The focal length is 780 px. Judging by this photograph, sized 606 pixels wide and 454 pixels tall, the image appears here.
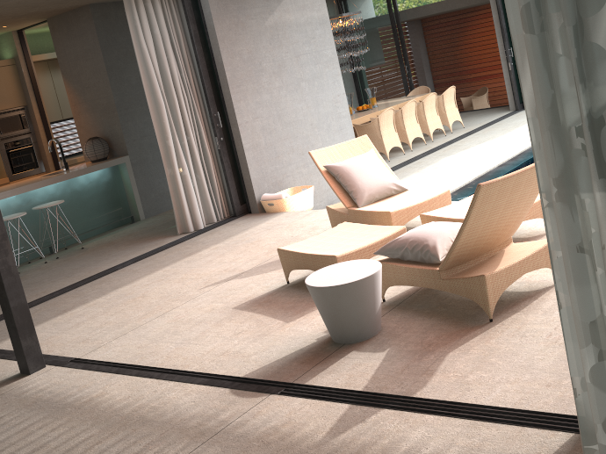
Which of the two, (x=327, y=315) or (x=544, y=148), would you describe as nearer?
(x=544, y=148)

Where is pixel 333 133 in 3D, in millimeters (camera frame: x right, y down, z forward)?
(414, -1284, 10539)

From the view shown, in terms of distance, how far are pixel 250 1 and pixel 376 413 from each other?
6837 mm

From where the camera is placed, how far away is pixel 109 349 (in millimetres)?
5673

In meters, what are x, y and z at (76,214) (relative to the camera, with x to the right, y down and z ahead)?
(-2.90, -0.17, 10.24)

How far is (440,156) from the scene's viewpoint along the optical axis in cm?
1228

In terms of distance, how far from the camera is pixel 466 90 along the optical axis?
21.2 meters

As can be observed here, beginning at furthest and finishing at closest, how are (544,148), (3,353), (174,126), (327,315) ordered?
(174,126)
(3,353)
(327,315)
(544,148)

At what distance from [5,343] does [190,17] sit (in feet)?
14.1

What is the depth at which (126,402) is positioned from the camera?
4.58m

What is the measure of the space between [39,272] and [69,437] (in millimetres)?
4904

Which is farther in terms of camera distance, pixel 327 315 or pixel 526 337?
pixel 327 315

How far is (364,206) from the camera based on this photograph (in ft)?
23.0

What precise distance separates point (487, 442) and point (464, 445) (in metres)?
0.10

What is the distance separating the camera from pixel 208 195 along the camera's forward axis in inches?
365

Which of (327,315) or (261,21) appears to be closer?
(327,315)

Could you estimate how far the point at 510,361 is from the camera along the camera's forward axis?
154 inches

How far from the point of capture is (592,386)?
2634mm

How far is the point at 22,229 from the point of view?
9.30m

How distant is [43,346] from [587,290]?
466 centimetres

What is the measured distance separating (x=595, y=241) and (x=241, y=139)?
696 cm

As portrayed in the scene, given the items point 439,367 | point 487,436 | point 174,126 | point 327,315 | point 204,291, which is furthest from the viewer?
point 174,126

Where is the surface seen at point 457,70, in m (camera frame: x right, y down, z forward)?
(4.29, -4.35, 21.15)
